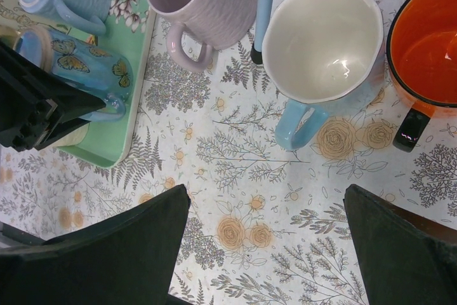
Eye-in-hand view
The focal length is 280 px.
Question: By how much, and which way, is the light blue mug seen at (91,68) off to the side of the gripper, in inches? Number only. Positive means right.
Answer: -9.0

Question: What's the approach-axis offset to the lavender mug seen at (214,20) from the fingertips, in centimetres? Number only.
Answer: 21.8

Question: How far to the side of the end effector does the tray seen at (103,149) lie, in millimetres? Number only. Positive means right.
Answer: -268

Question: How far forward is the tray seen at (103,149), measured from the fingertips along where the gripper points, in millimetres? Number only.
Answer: 211

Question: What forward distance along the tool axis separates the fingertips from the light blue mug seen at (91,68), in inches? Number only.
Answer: 9.2

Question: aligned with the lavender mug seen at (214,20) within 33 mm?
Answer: nope

